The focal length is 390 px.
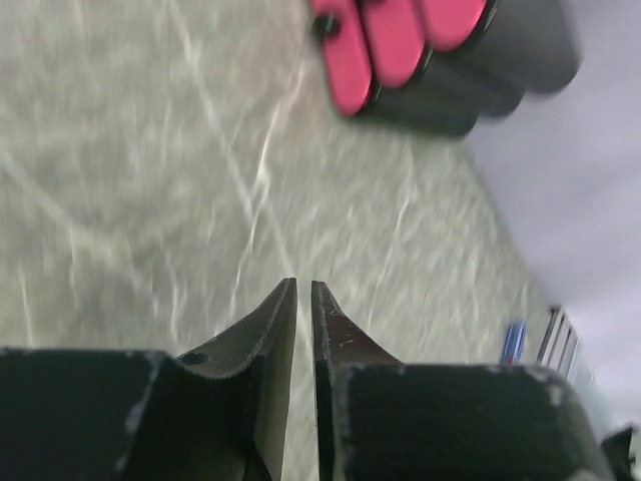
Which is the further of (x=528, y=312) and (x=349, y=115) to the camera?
(x=528, y=312)

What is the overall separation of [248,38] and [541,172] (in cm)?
45.6

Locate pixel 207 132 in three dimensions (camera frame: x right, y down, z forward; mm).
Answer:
(-91, -90, 320)

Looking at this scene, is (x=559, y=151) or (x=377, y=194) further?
(x=559, y=151)

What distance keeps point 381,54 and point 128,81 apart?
22.3cm

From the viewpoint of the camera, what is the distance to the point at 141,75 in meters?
0.29

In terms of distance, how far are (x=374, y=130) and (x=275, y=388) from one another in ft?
1.34

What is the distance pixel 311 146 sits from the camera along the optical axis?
1.279 feet

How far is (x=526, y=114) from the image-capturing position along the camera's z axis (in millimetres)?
553

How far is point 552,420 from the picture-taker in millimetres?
30

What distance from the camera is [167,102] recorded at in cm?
30.3

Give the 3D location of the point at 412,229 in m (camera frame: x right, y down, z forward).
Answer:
(0.109, -0.015, 0.462)

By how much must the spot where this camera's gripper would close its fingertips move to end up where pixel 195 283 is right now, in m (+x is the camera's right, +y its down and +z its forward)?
(-0.084, 0.011, 0.136)

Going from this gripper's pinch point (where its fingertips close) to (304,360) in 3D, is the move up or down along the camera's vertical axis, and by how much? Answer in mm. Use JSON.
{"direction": "down", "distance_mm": 81}

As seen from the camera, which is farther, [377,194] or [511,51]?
[377,194]

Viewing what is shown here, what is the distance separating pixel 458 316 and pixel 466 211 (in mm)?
154

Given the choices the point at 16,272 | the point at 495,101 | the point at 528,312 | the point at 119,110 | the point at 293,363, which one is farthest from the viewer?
the point at 528,312

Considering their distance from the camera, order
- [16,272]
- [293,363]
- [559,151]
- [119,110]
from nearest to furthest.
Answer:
[16,272] < [119,110] < [293,363] < [559,151]

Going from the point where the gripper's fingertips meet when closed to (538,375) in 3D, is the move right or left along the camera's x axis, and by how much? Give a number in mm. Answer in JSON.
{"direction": "right", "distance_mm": 25}

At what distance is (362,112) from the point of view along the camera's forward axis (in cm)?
40.2

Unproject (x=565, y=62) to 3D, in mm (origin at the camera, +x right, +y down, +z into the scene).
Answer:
(241, -177, 379)

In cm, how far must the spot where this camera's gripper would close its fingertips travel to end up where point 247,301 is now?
16.9

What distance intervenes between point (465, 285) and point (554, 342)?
253mm

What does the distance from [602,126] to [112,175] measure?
22.73 inches

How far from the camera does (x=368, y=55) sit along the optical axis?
1.255ft

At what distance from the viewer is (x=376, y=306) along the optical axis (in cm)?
39.5

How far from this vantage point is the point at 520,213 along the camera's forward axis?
0.62 m
